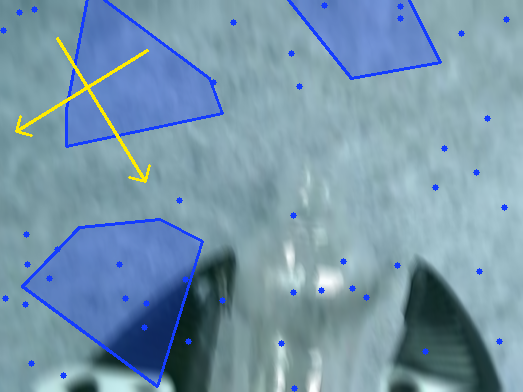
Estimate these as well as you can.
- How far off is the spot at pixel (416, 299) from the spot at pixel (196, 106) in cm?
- 8.1 cm
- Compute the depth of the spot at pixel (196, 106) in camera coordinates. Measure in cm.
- 10.7 cm
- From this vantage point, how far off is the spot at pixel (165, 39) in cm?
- 10.0 cm
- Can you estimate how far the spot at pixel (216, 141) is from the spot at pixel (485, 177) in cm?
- 8.4 cm
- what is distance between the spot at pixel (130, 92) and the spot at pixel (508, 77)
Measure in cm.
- 10.7 cm
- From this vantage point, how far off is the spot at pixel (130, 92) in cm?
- 10.6 cm
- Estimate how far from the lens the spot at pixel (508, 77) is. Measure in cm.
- 10.3 cm
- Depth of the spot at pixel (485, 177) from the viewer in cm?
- 11.5 cm
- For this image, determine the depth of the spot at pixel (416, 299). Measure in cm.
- 9.9 cm
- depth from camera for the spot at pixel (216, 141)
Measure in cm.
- 11.1 cm
